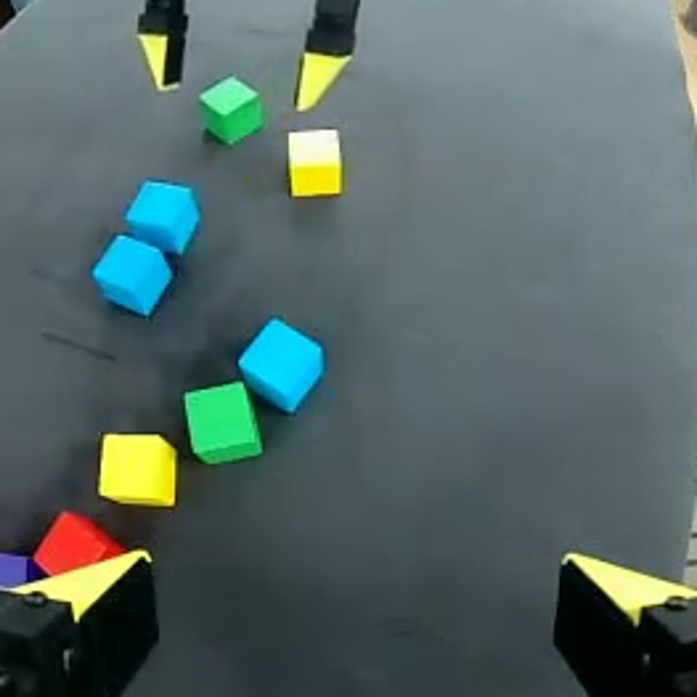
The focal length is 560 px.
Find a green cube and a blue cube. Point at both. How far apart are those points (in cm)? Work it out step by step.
Green cube: at (218, 412), depth ≈ 25.7 cm
Blue cube: at (284, 361), depth ≈ 26.7 cm
Difference in the image plane ≈ 3.9 cm
Depth difference = 26.7 - 25.7 = 1.0 cm
Distance = √(difference in the image plane² + depth difference²) = √(3.9² + 1.0²) = 4.0 cm
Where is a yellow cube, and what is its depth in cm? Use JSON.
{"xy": [136, 465], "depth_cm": 24.5}
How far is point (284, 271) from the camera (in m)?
0.321
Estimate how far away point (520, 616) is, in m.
0.251
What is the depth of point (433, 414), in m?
0.291
